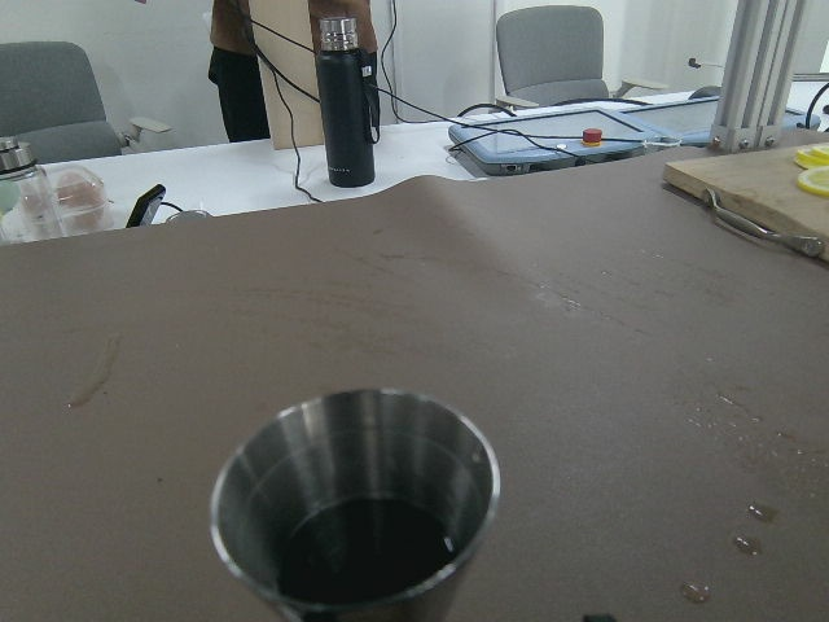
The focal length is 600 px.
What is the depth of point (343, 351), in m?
0.34
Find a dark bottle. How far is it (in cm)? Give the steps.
Location: (341, 61)
Opposite edges: (320, 104), (368, 100)
Apparent size = √((368 − 320)² + (104 − 100)²) = 48 px
Real size ≈ 6.8 cm
Distance from the camera = focal length × real size / apparent size = 600 × 6.8 / 48 = 85.0 cm
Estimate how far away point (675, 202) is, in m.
0.51
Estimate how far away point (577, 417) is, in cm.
28.3
